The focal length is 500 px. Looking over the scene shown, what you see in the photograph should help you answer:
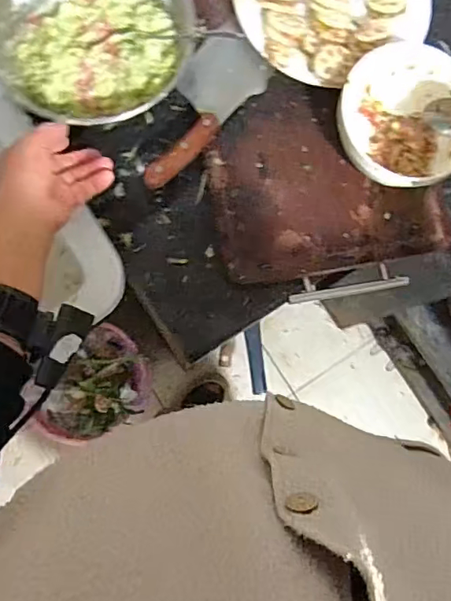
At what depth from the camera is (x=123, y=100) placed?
0.584 meters

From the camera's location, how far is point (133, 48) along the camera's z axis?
22.81 inches

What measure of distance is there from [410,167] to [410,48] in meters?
0.130

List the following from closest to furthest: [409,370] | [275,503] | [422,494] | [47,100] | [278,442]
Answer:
[275,503], [422,494], [278,442], [47,100], [409,370]

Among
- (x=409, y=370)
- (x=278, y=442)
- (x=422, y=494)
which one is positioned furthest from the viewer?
(x=409, y=370)

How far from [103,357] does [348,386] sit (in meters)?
0.662

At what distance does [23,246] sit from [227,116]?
0.304m

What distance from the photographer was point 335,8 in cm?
60.8

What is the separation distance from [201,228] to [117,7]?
261 millimetres

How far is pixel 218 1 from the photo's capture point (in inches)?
24.62

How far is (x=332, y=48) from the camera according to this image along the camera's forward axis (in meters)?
0.574

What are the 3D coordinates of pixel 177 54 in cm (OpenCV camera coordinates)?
(-5.2, -27.1, 57.5)

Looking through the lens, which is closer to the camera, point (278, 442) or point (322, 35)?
point (278, 442)

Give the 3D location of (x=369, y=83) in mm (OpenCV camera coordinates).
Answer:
(169, -252, 592)

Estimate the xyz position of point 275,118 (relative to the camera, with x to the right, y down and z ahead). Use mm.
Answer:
(61, -215, 606)

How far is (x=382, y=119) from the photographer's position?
596 mm

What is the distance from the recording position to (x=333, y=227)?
59.3 cm

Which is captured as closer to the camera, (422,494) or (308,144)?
(422,494)

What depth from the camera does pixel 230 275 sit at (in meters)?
0.585

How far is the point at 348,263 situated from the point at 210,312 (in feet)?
0.567

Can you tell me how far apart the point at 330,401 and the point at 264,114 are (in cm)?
91.5

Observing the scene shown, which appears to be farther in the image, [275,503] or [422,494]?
[422,494]

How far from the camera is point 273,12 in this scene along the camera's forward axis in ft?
1.930
